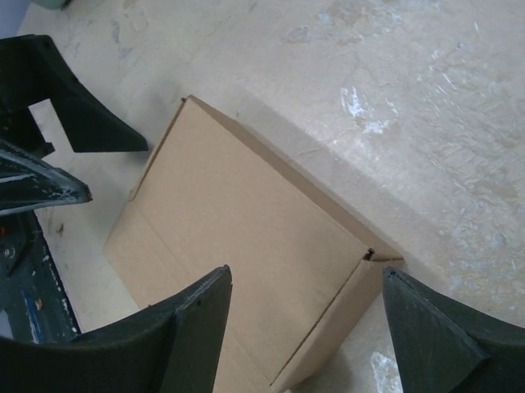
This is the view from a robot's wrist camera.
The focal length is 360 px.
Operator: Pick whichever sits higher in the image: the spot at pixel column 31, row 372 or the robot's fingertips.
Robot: the robot's fingertips
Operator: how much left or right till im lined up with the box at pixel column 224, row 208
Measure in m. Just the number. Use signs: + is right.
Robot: -0.050
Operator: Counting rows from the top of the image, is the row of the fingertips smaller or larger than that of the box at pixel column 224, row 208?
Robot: larger
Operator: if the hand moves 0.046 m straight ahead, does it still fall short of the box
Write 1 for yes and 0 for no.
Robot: 1
